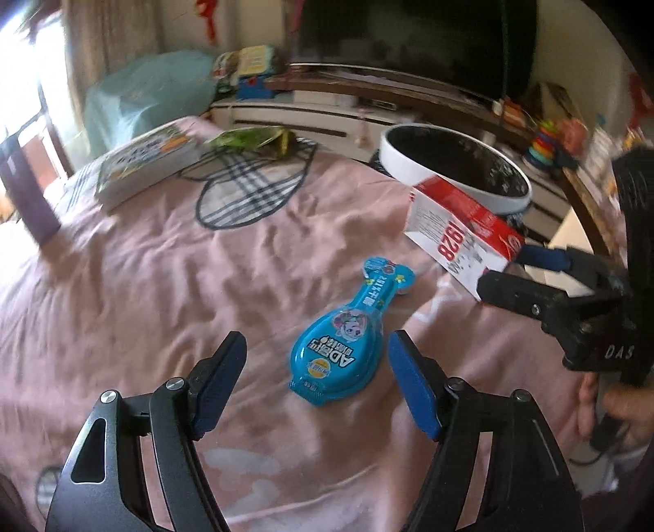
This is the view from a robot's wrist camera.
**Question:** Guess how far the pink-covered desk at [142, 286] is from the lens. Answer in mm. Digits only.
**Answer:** 167

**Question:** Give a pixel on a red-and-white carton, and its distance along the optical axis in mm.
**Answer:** [458, 229], 142 mm

